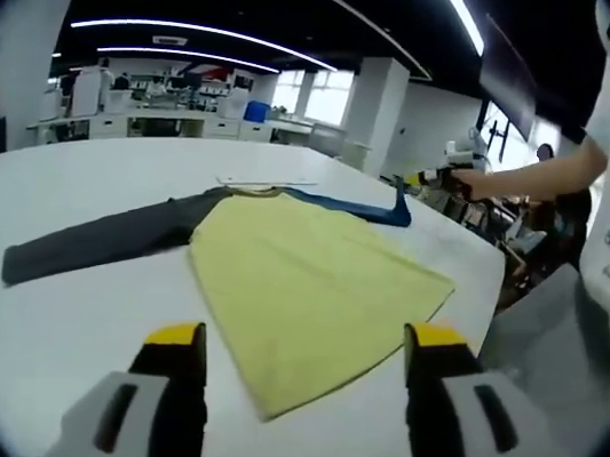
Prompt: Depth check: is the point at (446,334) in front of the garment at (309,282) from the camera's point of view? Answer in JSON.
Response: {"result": true}

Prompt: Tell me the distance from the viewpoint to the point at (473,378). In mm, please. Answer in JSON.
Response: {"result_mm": 55}

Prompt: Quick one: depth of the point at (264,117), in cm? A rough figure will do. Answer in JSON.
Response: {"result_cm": 263}

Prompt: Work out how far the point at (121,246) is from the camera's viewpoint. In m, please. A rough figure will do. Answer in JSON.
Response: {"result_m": 0.25}

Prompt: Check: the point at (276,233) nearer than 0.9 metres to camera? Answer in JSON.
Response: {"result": true}

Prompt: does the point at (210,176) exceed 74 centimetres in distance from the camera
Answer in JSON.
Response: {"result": false}

